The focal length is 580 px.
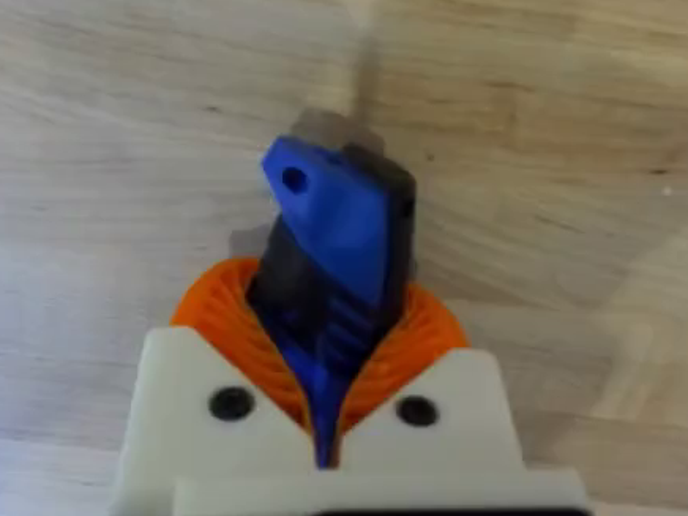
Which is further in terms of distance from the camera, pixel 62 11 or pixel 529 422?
pixel 529 422

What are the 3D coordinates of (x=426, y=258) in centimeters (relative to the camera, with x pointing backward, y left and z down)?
(-21.4, -3.0, 0.0)

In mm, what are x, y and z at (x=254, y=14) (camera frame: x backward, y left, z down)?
(-179, 28, -76)

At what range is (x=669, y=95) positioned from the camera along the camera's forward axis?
0.640 ft

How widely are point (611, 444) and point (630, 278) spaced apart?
7.8cm

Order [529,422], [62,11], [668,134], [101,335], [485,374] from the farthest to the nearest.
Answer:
1. [529,422]
2. [101,335]
3. [668,134]
4. [62,11]
5. [485,374]

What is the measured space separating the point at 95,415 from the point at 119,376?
0.023 meters

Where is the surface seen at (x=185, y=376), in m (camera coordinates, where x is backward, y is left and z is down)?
(-0.152, 0.042, 0.032)

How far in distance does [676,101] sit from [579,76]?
0.034 meters

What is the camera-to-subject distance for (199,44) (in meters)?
0.182

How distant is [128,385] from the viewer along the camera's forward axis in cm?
22.9

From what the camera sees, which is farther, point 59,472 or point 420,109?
point 59,472

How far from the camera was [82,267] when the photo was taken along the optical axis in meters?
0.209

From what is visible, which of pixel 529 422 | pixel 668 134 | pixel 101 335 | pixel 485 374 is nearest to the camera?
pixel 485 374

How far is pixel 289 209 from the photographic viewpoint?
180 millimetres

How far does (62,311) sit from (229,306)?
3.20 inches

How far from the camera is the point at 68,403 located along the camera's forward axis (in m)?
0.231

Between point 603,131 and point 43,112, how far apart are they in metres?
0.188

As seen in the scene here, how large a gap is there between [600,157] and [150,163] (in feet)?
0.507

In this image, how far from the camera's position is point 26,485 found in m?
0.246

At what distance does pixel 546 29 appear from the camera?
18.5cm

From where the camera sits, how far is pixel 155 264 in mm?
210

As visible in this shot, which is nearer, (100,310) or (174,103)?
(174,103)
